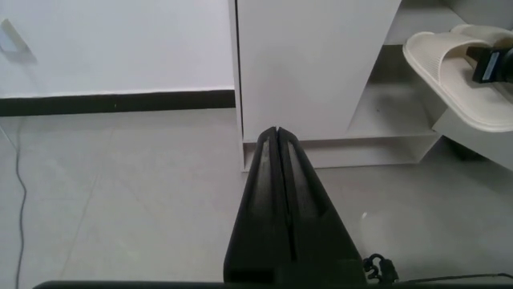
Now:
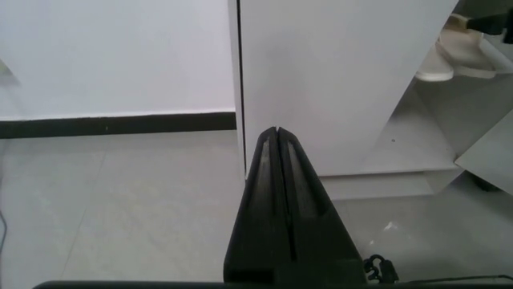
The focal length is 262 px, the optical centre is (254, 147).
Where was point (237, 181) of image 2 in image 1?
[236, 151]
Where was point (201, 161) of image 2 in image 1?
[203, 135]
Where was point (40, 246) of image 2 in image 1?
[57, 208]
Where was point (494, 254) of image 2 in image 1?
[468, 212]
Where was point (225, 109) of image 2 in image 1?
[225, 87]
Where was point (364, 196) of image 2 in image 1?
[352, 163]
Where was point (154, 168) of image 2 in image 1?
[159, 140]
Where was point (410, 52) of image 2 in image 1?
[380, 15]
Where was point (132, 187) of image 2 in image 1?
[139, 157]
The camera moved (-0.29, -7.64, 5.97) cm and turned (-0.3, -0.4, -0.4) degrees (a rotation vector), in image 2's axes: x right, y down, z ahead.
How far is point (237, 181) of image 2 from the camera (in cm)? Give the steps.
Same point in image 1: (236, 151)
Lens distortion: small
Without the rotation = (236, 151) rotated by (0.3, 0.4, 0.4) degrees = (238, 150)
Shift in y = 150 - 181 = -31 px
Pixels from centre = 150 - 147 = 3 px
Depth = (focal length * move down - pixels from centre * move ahead) / shift = (262 * (-7.64) - 3 * 5.97) / (-31) = (-2001.68 - 17.91) / (-31) = -2019.59 / (-31) = 65.1 cm
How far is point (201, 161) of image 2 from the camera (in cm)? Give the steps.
Same point in image 1: (203, 135)
Lens distortion: small
Without the rotation = (203, 135) rotated by (0.3, 0.4, 0.4) degrees = (205, 133)
Shift in y = 133 - 161 = -28 px
Pixels from centre = 133 - 147 = -14 px
Depth = (focal length * move down - pixels from centre * move ahead) / shift = (262 * (-7.64) - (-14) * 5.97) / (-28) = (-2001.68 - (-83.58)) / (-28) = -1918.1 / (-28) = 68.5 cm
